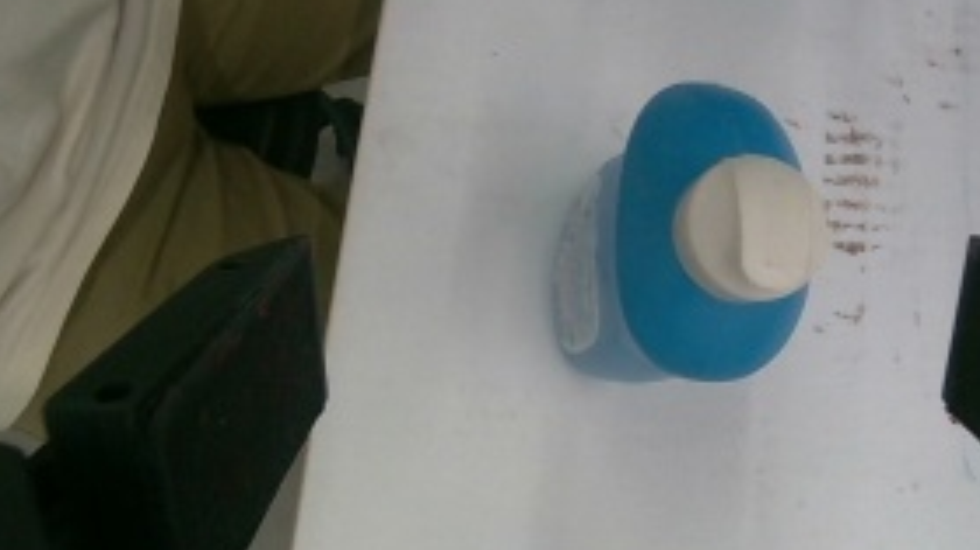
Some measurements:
**Question:** For a narrow frame that holds only half the photo, right or left, which half should go in so the white cap at (750,232) is included?
**Answer:** Right

**Question:** If the left and right halves of the photo were swapped, would the bottle at (694,246) end up in the left half?
**Answer:** Yes

